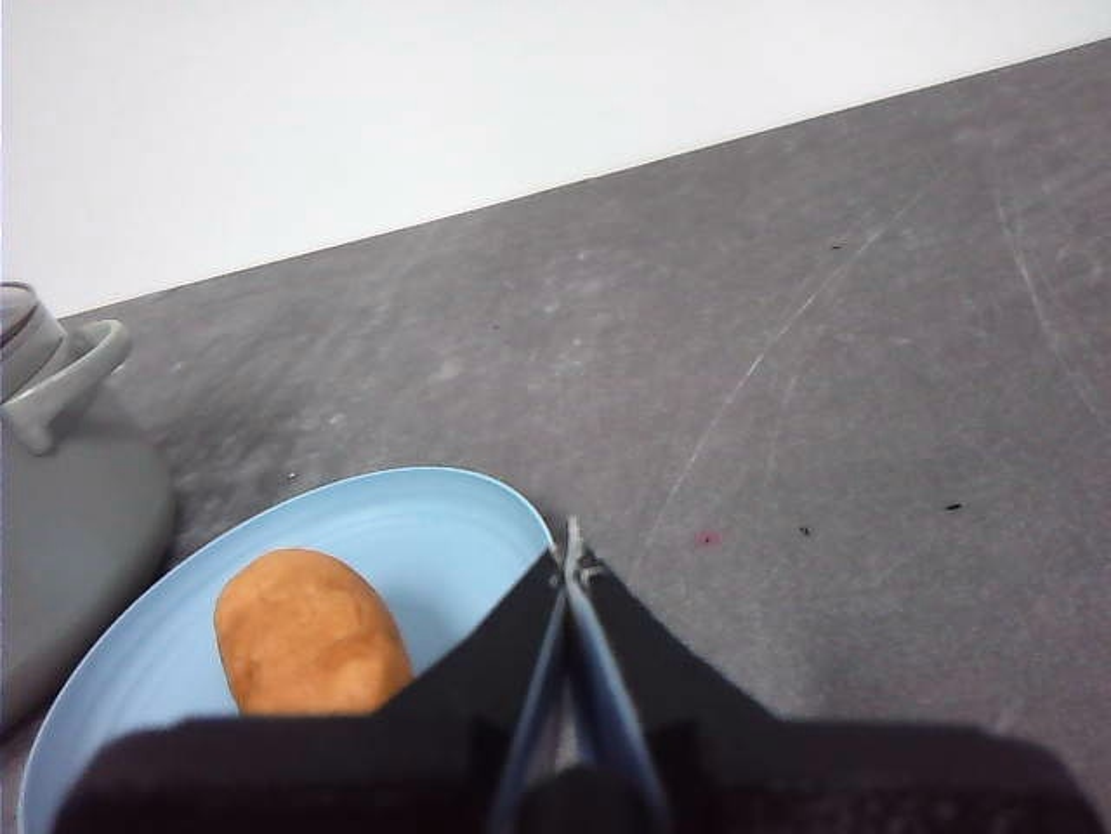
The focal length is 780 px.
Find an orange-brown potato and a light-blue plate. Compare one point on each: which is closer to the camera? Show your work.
Orange-brown potato: pixel (309, 643), depth ≈ 24.1 cm
Light-blue plate: pixel (441, 539), depth ≈ 34.3 cm
Comparison: 24.1 < 34.3
Closer to the camera: orange-brown potato
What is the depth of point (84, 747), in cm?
28.5
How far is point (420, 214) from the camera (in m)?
0.79
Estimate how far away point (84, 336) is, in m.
0.36
